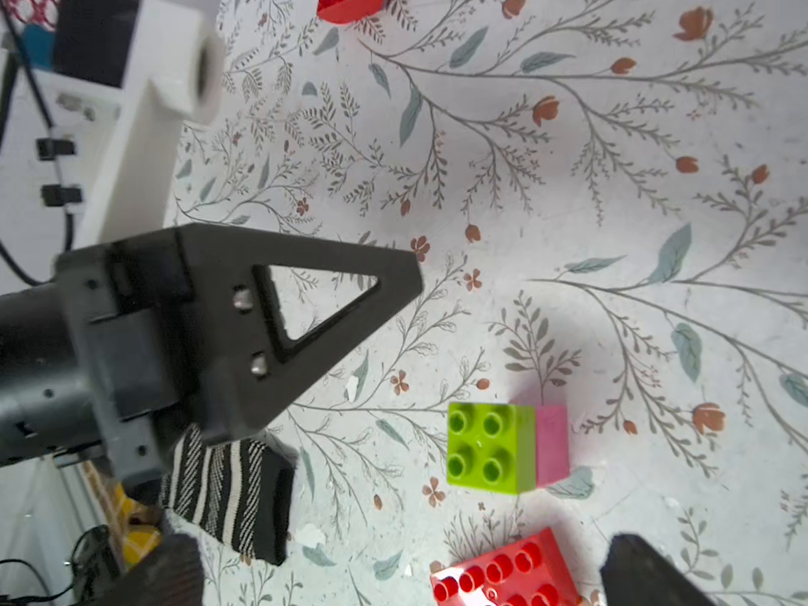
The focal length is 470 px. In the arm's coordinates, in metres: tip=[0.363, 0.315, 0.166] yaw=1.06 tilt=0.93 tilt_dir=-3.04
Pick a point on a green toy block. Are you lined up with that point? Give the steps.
Green toy block: at (493, 432)
Where the gripper would land if lowered straight down: (611, 491)
Offset right in the picture ≈ -0.026 m
Offset up in the picture ≈ 0.023 m
Picture right, in the arm's axes = (cos(yaw), sin(yaw)) = (cos(1.06), sin(1.06)) = (0.489, 0.872)
Picture up, in the arm's axes = (-sin(yaw), cos(yaw)) = (-0.872, 0.489)
Move = offset right * picture right + offset up * picture up = -0.026 * (0.489, 0.872) + 0.023 * (-0.872, 0.489) = (-0.033, -0.011) m
Goal = tip + move = (0.363, 0.315) + (-0.033, -0.011) = (0.330, 0.304) m
Length of the move = sqrt((-0.033)^2 + (-0.011)^2) = 0.035 m
Lined up (within 0.02 m)? 0.035 >= 0.02, so no
